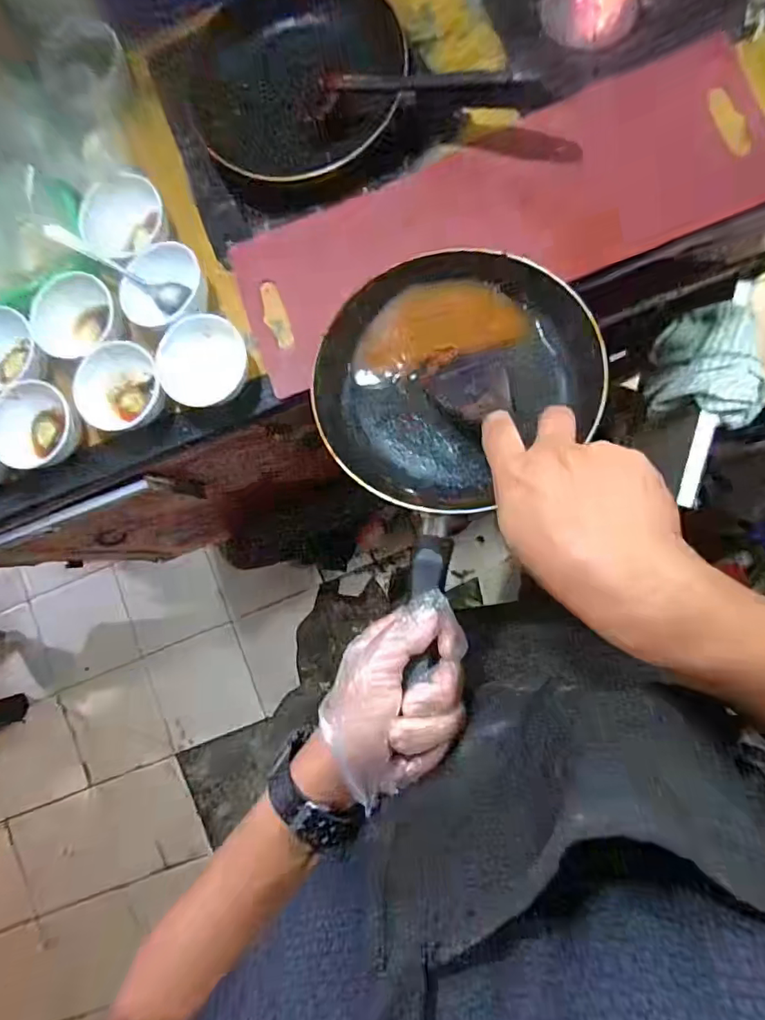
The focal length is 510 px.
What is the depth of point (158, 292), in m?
0.52
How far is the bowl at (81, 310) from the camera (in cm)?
56.5
